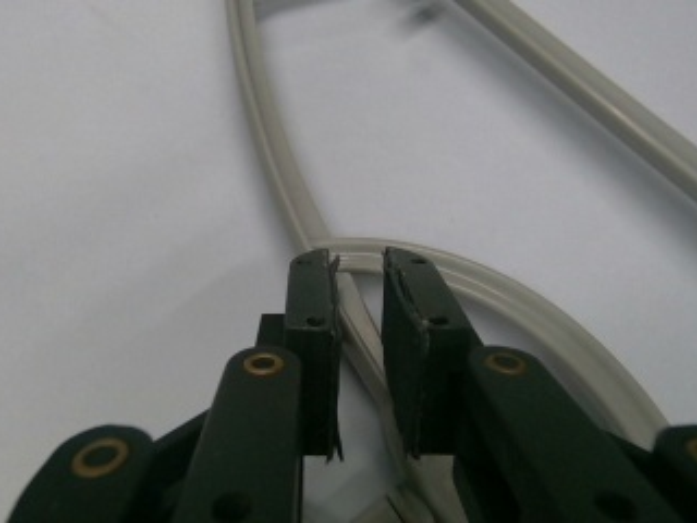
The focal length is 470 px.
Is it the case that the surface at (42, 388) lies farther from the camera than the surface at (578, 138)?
No
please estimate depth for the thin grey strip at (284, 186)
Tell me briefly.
Maybe 0.130 m.
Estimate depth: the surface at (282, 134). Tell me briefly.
0.138 m.
